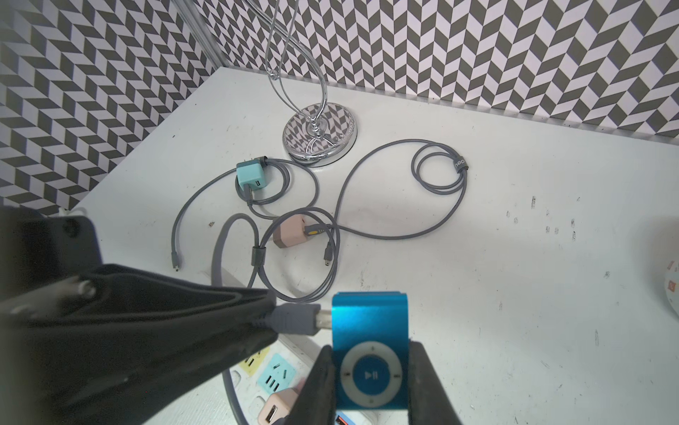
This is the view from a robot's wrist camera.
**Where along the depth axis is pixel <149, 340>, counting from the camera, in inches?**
approximately 3.0 inches

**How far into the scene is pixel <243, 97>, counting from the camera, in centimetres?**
approximately 58.3 centimetres

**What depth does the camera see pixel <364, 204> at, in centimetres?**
approximately 37.9 centimetres

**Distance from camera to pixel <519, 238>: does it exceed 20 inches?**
no

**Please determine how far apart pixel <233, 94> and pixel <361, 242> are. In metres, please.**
approximately 0.515 metres

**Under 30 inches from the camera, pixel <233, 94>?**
yes

